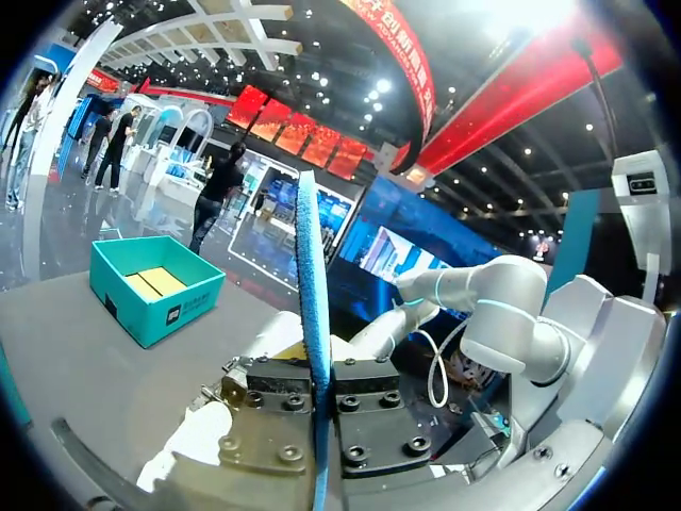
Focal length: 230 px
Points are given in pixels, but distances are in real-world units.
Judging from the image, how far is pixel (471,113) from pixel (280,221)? 566.6 cm.
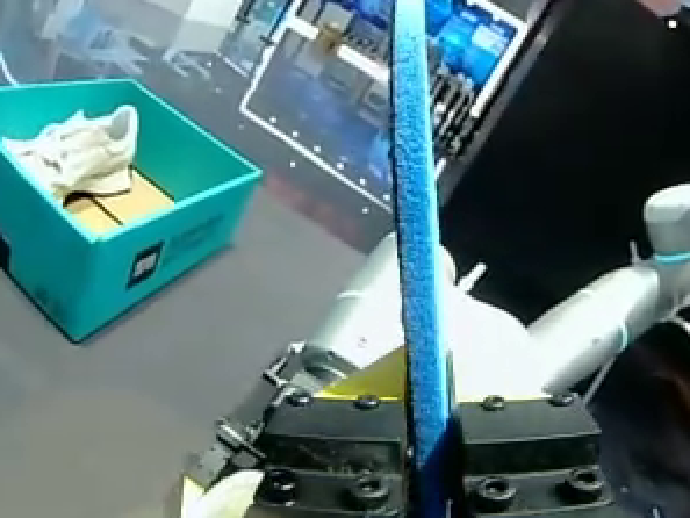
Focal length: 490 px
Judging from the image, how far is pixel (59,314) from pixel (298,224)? 58.8 cm.
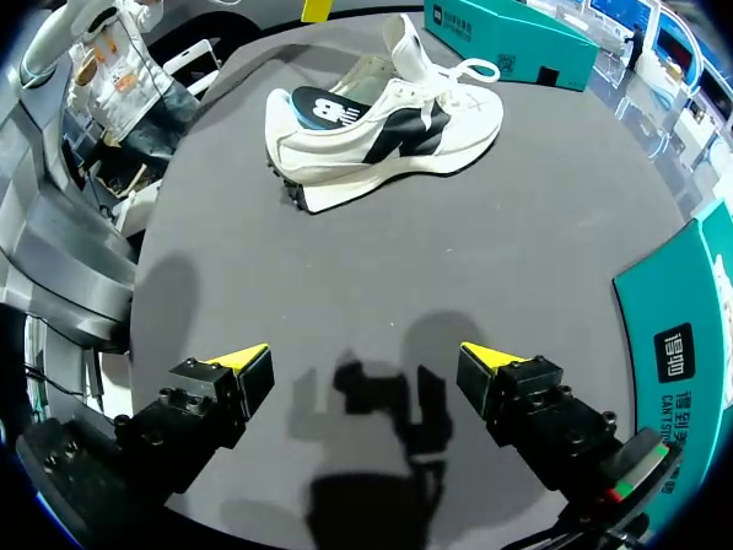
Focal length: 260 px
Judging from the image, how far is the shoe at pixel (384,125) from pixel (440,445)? 27.7 cm.
